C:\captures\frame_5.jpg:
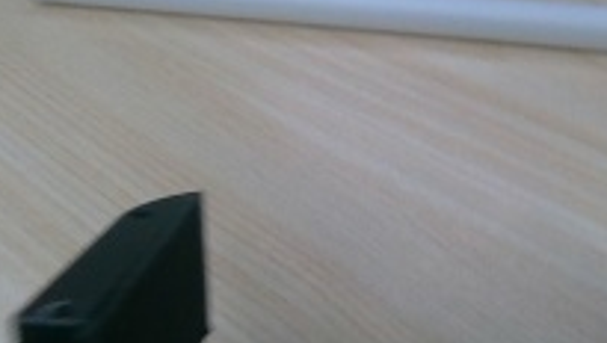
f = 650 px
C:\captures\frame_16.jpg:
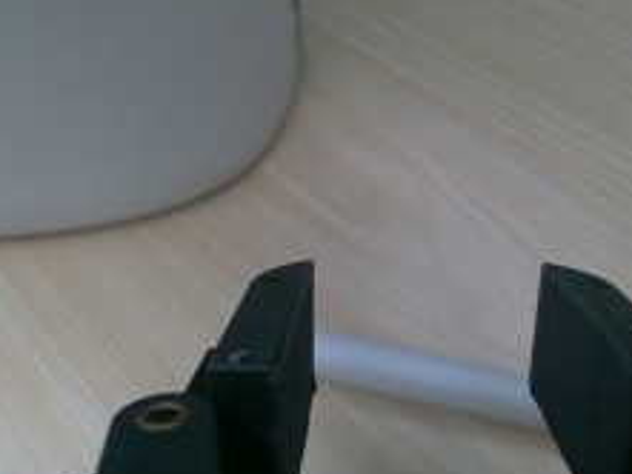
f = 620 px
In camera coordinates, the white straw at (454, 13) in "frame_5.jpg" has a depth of 170 millimetres.
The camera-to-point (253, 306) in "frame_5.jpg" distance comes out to 136 millimetres.
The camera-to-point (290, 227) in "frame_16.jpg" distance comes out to 187 millimetres.
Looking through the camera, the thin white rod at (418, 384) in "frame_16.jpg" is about 151 millimetres away.
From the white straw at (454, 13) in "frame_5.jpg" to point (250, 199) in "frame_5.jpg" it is 74 millimetres.
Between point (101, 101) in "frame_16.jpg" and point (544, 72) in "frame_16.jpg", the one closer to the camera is point (101, 101) in "frame_16.jpg".
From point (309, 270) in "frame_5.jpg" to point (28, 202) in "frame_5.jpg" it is 68 millimetres.
